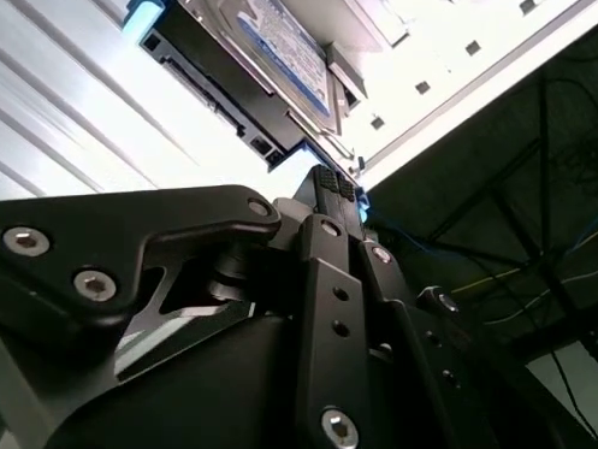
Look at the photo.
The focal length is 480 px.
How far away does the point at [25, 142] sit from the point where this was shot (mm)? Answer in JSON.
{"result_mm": 358}
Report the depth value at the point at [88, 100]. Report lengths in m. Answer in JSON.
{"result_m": 0.340}
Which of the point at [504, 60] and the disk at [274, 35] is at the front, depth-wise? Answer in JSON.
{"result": "disk at [274, 35]"}
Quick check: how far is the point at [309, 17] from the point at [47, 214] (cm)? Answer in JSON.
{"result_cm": 26.2}
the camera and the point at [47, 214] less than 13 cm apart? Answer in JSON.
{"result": true}
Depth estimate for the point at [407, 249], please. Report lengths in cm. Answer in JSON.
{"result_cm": 141.6}
